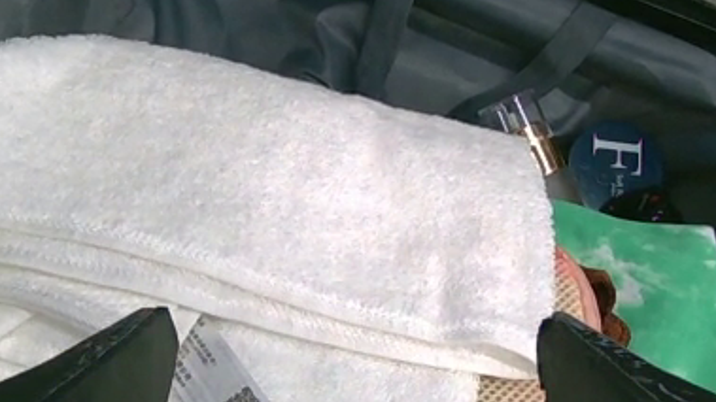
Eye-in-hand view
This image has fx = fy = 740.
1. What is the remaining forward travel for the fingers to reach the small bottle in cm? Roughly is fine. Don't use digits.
twenty-five centimetres
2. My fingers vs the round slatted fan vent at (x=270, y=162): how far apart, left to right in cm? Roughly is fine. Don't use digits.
not visible
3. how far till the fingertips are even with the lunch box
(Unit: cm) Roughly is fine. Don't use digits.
not in view
